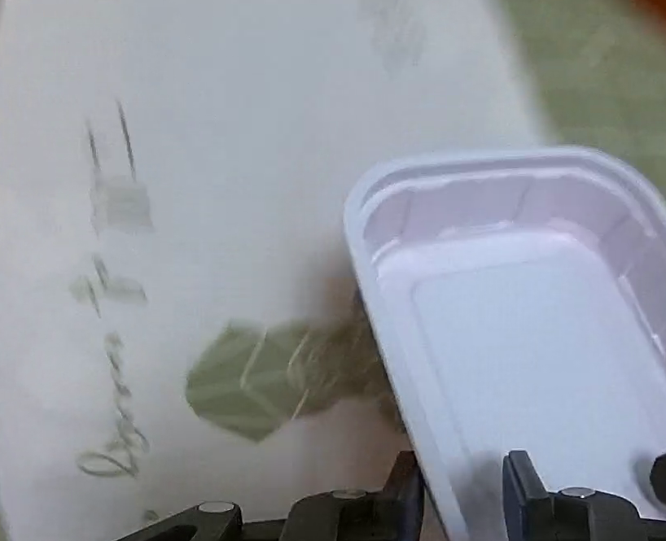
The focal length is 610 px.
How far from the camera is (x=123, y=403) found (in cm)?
23.8

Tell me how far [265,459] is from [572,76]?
28.3cm

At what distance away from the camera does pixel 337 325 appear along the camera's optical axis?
26.5 cm

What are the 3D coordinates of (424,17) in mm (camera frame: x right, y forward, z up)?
(48, 337, 149)

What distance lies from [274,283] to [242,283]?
14 mm

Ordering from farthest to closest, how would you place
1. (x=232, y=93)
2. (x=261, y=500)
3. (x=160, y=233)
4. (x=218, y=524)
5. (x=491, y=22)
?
(x=491, y=22) → (x=232, y=93) → (x=160, y=233) → (x=261, y=500) → (x=218, y=524)

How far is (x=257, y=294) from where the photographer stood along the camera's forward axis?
0.866 ft

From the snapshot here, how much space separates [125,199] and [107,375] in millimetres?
78

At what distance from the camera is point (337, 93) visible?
1.006ft

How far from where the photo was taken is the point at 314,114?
0.984ft

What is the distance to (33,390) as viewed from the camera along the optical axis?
0.760 ft

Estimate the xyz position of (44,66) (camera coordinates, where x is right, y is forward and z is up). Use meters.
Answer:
(-0.154, 0.282, 0.106)

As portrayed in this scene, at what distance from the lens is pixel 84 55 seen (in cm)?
28.9

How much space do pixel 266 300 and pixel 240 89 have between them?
4.35 inches

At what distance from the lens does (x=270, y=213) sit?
0.910 ft

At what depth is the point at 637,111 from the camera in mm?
351

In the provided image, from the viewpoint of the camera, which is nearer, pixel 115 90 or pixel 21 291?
pixel 21 291

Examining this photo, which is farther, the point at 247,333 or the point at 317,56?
the point at 317,56

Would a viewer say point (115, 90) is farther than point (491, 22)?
No

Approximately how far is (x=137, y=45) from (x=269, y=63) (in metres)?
0.072

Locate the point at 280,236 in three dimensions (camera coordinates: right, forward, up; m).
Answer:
(-0.024, 0.275, 0.015)

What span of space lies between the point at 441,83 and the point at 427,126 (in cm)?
3.2

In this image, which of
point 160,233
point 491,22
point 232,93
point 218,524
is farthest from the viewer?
point 491,22
